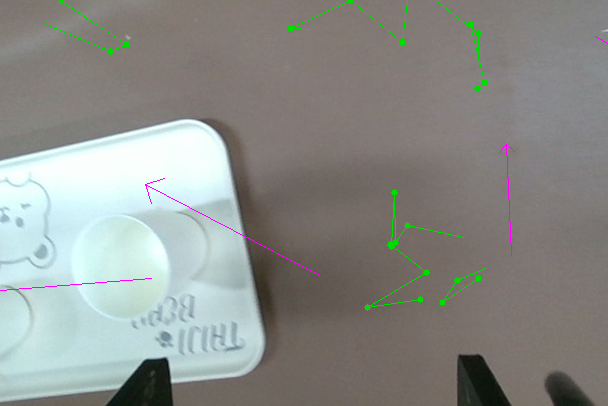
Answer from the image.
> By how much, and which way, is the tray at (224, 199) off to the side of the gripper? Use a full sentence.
Lining my fingers up with the tray at (224, 199) takes a sideways move of 8.9 cm left.
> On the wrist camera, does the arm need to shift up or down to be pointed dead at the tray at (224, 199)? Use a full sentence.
Pointing the TCP at the tray at (224, 199) means moving it in the image up.
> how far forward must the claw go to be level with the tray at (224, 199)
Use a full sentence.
Along the gripper's pointing direction, the tray at (224, 199) lies ahead of the fingertips by 25.1 cm.
